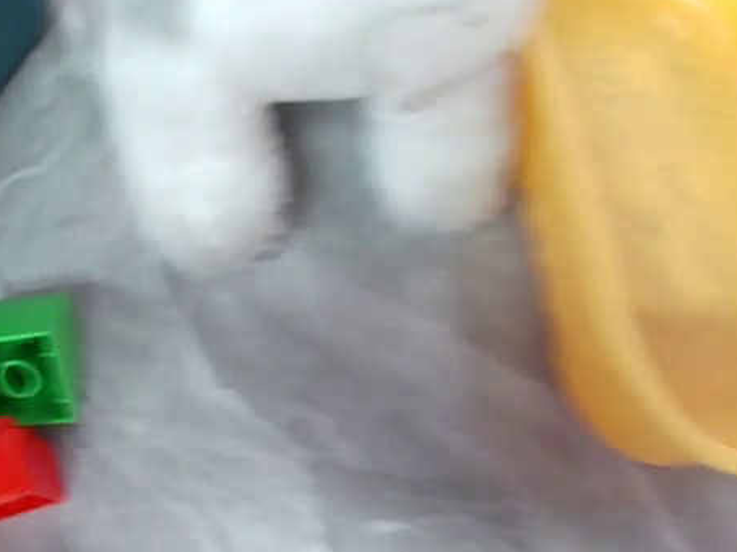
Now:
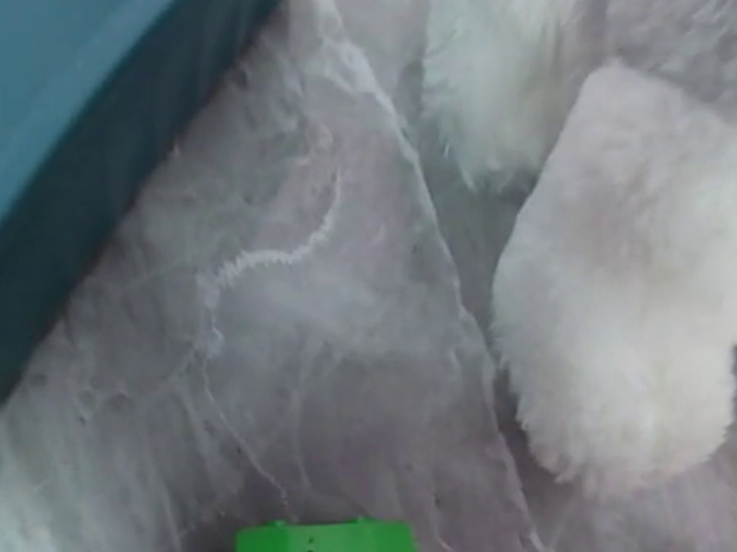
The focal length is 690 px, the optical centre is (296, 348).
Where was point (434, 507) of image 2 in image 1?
[106, 294]
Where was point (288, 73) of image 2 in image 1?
[46, 74]
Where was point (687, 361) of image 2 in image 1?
[205, 168]
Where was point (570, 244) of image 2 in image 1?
[126, 119]
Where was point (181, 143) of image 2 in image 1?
out of view
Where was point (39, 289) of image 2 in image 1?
out of view
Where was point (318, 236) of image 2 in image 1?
[53, 157]
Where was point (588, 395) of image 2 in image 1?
[156, 201]
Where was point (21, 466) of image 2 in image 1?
out of view
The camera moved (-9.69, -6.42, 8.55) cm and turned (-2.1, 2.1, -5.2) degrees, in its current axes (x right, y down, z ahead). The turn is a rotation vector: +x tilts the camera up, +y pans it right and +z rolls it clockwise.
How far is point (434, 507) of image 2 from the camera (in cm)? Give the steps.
Match in image 1: (106, 294)
Lens distortion: small
With the camera's turn undone = (106, 294) rotated by (2.1, -2.1, 5.2) degrees = (85, 249)
Parallax in x = 85 - 434 = -349 px
Pixels from centre = 85 - 296 = -211 px
Depth = (focal length × move right - pixels from centre × move ahead) / parallax = (690 × (-9.69) - (-211) × 8.55) / (-349) = (-6686.1 - (-1804.05)) / (-349) = -4882.05 / (-349) = 14.0 cm
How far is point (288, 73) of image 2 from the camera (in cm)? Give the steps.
Match in image 1: (46, 74)
Lens distortion: too large to triangulate
Depth by eye ≈ 15.5 cm
